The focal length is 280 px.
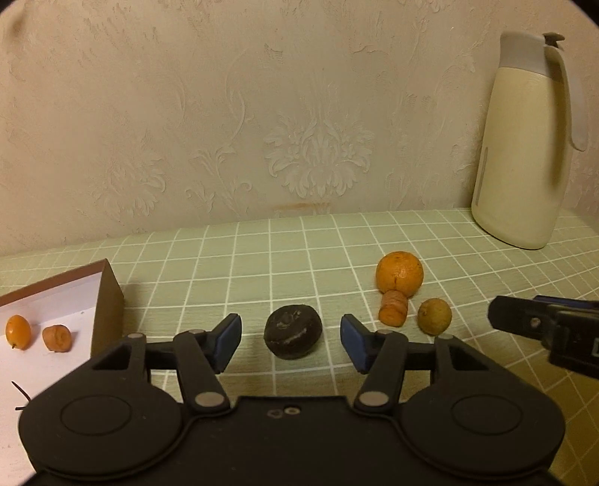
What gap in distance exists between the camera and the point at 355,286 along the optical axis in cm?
23.2

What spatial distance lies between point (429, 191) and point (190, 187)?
329mm

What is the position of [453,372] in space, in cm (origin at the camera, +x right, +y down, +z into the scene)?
(4.6, 3.5, 6.6)

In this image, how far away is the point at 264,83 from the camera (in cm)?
27.2

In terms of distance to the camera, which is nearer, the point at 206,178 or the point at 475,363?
the point at 475,363

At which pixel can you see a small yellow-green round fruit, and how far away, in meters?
(434,316), 0.171 meters

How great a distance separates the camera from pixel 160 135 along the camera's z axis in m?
0.289

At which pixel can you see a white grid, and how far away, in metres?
(262, 261), 0.267 metres

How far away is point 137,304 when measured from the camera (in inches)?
8.78

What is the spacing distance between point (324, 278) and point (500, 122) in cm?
27.2

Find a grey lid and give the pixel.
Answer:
(522, 51)

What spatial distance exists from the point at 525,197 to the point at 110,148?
51.0 centimetres

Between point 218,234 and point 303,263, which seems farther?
point 218,234

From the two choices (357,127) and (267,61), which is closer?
(267,61)

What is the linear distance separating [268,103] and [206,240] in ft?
0.569

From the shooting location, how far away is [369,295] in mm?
222

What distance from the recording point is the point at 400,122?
30.5 cm

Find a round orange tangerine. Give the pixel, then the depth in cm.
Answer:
(400,273), 19.9 cm

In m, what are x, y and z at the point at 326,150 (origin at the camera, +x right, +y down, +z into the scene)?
(0.040, -0.126, 0.322)

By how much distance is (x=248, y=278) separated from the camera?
0.248m

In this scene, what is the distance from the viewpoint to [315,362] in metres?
0.173
